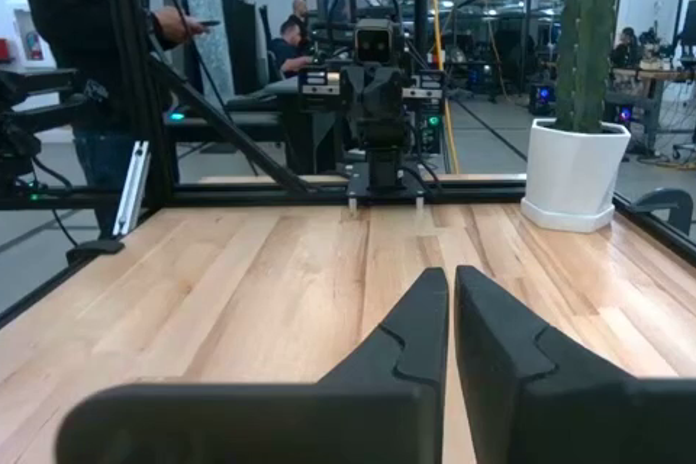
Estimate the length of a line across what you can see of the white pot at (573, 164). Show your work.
Physical size ~ 13.6 cm
Opposite edges: (567, 229), (580, 133)
Apparent size = sqrt((580 - 567)**2 + (229 - 133)**2) = 97 px
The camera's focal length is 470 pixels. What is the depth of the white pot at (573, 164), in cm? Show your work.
Distance = focal length * physical size / apparent size = 470 * 13.6 / 97 = 65.9 cm
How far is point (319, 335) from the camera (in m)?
0.424
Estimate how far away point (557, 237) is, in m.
0.639
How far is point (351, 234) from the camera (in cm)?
65.1
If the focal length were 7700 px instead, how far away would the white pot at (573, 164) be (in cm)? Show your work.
Distance = focal length * physical size / apparent size = 7700 * 13.6 / 97 = 1079.6 cm
